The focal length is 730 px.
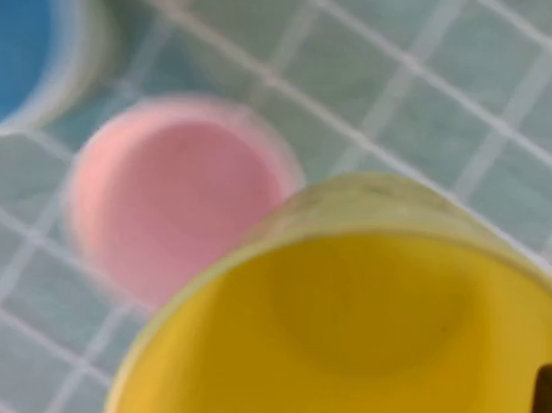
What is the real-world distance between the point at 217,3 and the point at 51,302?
153mm

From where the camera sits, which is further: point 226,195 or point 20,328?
point 20,328

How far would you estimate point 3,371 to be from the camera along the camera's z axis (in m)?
0.341

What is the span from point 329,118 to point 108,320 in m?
0.136

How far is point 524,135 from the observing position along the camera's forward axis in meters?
0.317

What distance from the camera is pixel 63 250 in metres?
0.332

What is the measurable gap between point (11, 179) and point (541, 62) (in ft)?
0.776

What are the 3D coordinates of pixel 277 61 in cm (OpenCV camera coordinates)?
(0.1, -6.3, 31.7)

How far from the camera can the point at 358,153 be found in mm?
320

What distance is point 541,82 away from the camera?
314 millimetres

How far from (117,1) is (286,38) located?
0.239 feet

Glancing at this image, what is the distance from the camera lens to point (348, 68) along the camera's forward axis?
0.316 metres

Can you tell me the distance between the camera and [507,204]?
12.64 inches

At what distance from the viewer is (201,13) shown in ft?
1.036

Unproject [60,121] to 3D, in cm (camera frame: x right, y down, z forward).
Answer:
(-9.3, -3.6, 31.9)

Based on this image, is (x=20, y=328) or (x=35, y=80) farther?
(x=20, y=328)

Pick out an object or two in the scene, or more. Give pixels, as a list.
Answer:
- pink cup [176, 195]
- yellow cup [364, 354]
